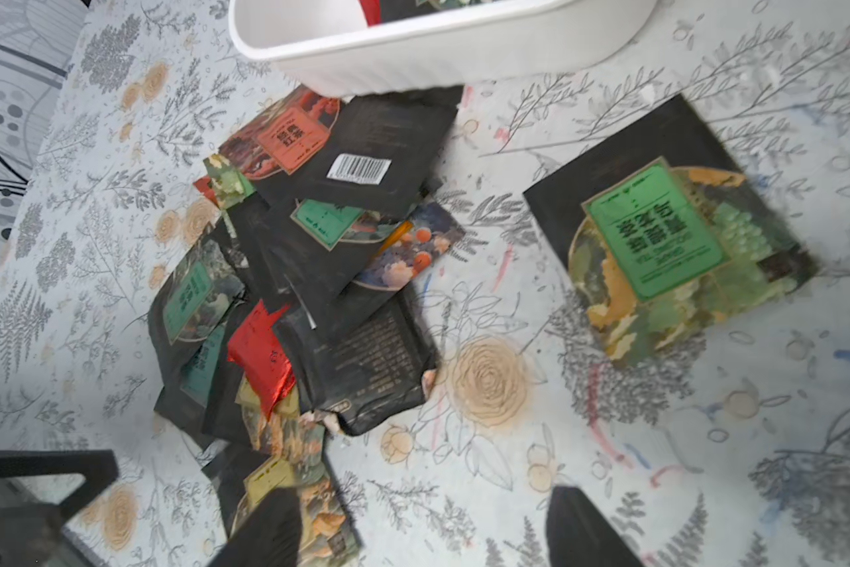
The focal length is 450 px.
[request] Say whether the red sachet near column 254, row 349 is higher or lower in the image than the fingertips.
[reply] higher
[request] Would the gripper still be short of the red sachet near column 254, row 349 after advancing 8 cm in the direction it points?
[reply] yes
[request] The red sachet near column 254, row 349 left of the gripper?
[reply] yes
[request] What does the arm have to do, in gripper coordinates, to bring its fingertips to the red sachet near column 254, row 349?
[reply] left: 9.8 cm, then down: 7.0 cm, then forward: 14.3 cm
